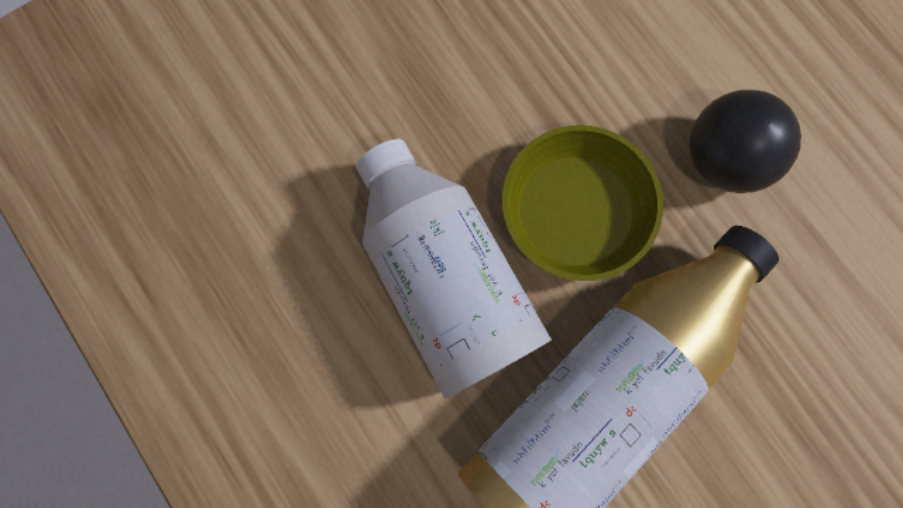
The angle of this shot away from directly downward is 11 degrees.
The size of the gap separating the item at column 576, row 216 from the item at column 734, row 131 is 2.3 centimetres.
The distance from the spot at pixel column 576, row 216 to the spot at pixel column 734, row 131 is 9.4 centimetres.
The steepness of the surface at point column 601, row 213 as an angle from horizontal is 0 degrees.
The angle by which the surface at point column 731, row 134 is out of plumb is 53 degrees.
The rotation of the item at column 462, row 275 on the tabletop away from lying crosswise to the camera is 61 degrees.
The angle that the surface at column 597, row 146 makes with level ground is 65 degrees.
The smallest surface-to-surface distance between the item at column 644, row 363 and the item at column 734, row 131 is 2.2 centimetres.
